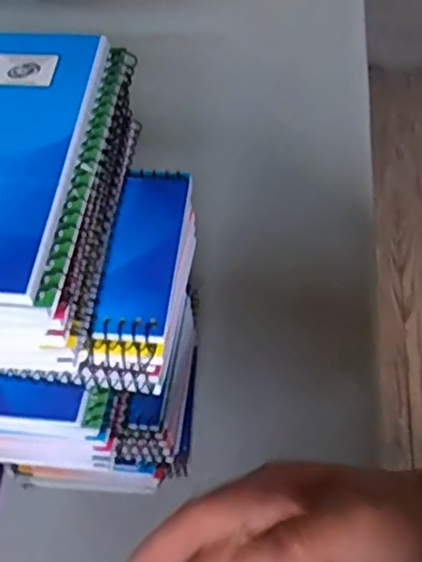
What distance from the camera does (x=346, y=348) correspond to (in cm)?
56.8

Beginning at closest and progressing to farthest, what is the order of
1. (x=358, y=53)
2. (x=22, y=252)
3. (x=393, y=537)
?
(x=22, y=252), (x=393, y=537), (x=358, y=53)

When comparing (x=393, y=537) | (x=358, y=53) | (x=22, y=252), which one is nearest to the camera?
(x=22, y=252)

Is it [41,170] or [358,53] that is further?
[358,53]

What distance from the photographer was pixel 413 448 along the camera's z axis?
1144 mm

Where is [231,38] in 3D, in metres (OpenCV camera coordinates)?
(0.025, -0.308, 0.795)

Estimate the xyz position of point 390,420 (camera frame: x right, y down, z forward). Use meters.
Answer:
(0.315, 0.239, 1.163)

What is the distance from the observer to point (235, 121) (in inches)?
28.38

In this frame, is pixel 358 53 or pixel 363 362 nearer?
pixel 363 362

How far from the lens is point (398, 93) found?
1.554 m

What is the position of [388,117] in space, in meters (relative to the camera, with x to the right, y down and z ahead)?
(0.425, -0.390, 1.492)

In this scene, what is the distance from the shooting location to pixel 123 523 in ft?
1.723

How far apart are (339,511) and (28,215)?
16.8cm

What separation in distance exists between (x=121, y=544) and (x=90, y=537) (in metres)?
0.023

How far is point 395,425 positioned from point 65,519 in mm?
774

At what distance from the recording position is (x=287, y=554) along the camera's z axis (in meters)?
0.255

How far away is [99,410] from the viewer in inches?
13.05

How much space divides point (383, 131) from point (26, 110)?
1.333 metres

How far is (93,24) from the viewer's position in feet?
2.591

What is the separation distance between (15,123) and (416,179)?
4.379 feet

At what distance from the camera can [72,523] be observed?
20.48 inches

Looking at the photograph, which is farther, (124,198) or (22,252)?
(124,198)

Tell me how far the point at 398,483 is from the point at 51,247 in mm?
180
